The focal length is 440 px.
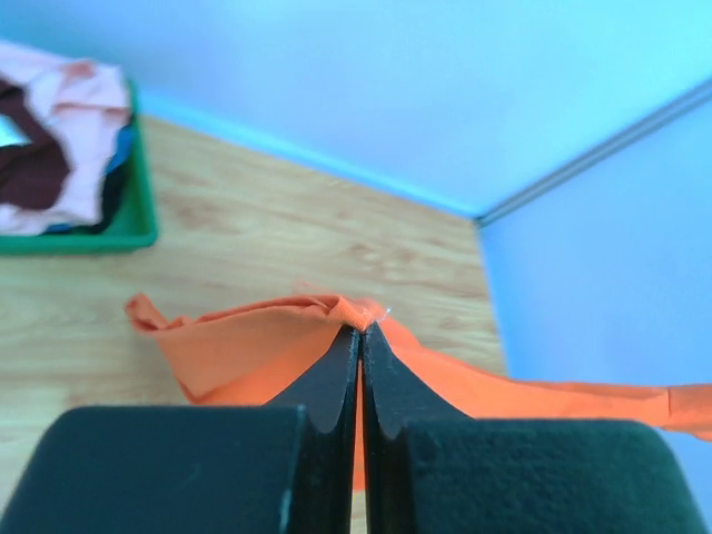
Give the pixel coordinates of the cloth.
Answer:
[257,345]

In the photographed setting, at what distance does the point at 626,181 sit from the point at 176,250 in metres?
0.84

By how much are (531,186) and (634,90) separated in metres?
0.29

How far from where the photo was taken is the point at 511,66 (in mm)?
680

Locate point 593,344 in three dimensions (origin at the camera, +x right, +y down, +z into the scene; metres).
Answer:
(0.460, 0.148, 0.861)

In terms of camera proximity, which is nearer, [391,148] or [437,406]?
[437,406]

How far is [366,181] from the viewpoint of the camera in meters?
0.89

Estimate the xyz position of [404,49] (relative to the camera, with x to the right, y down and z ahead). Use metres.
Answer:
(0.060, -0.322, 0.629)

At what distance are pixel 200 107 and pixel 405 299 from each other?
0.49m

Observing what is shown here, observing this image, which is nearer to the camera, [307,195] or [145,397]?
[145,397]

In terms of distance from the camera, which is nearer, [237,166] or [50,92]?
[50,92]

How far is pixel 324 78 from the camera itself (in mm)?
663

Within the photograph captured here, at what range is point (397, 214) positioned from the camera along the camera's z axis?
913 mm

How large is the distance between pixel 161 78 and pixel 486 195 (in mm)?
714

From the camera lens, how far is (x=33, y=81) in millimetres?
476

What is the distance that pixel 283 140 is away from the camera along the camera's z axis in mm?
776

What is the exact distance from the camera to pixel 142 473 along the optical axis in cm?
3.0

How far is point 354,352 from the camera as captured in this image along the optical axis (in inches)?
4.33

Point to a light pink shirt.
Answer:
(78, 111)
